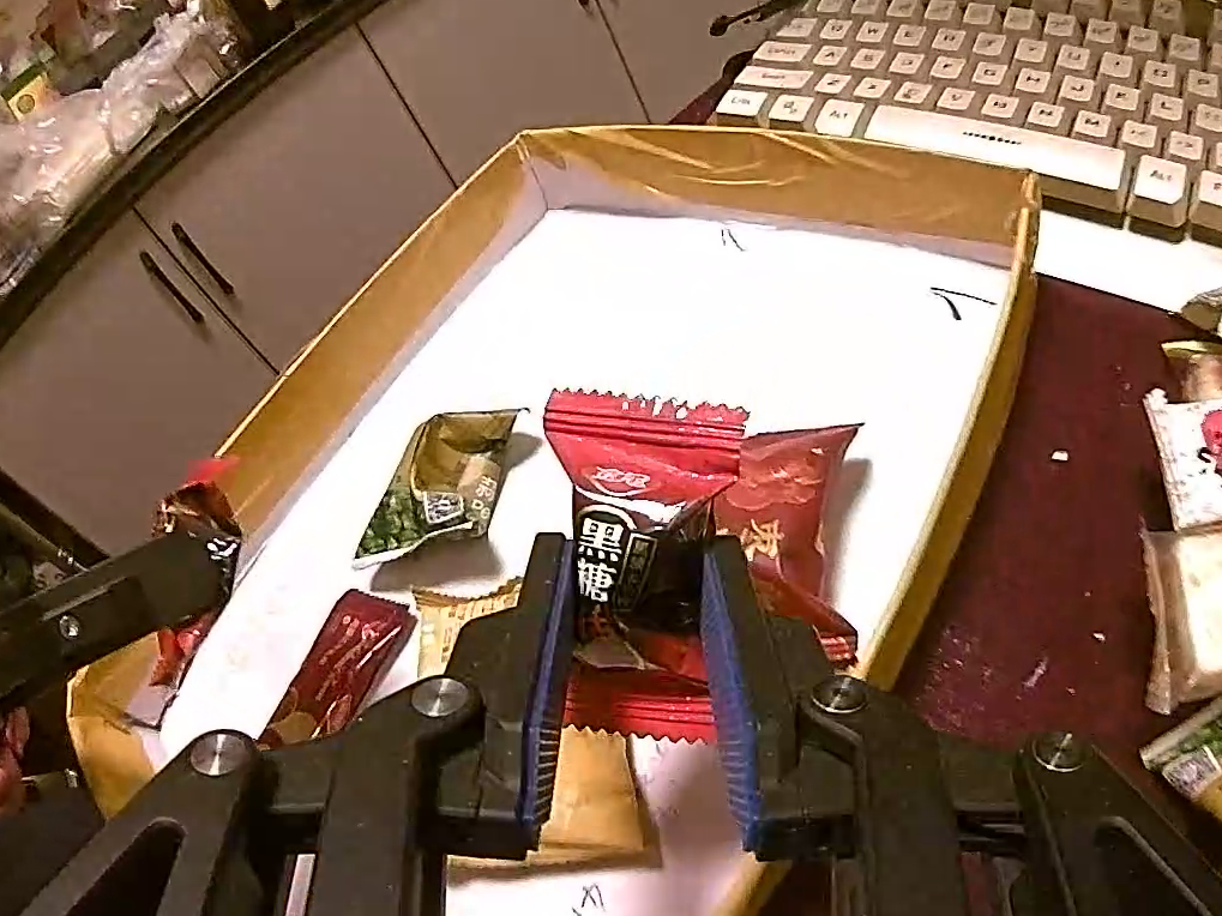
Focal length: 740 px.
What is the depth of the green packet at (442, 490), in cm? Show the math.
Real size: about 3.4 cm
Edge pixels: (397, 467), (491, 515)
Size in the image = sqrt((491 - 397)^2 + (515 - 467)^2) = 106 px
Depth = focal length * real size / size in the image = 740 * 3.4 / 106 = 23.7 cm
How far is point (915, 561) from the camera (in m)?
0.140
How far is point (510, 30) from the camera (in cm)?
107.2
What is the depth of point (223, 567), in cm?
14.8
